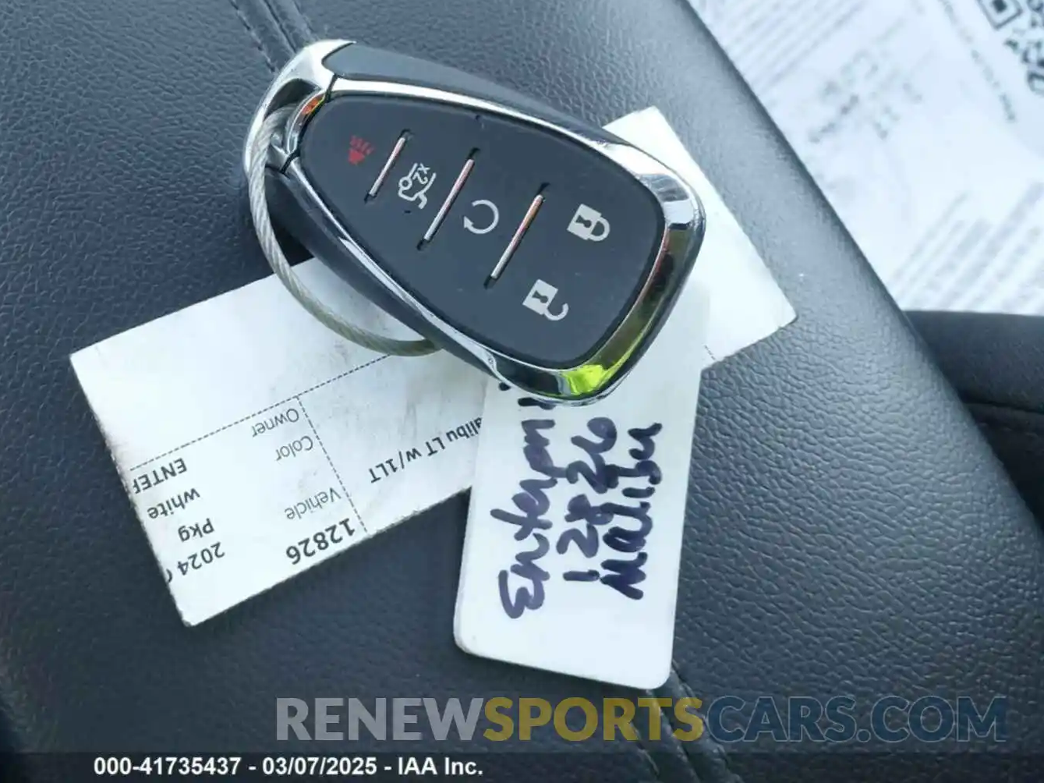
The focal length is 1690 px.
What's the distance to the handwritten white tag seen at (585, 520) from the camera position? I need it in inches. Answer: roughly 12.4 in
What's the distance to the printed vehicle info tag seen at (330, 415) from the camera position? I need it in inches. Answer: roughly 12.5 in
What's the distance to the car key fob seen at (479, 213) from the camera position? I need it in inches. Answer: roughly 12.1 in
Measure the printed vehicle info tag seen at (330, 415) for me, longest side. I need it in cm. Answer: roughly 12.5 cm
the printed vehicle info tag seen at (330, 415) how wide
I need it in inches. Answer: roughly 2.0 in
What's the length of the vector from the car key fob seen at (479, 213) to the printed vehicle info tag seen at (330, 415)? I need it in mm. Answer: roughly 47 mm
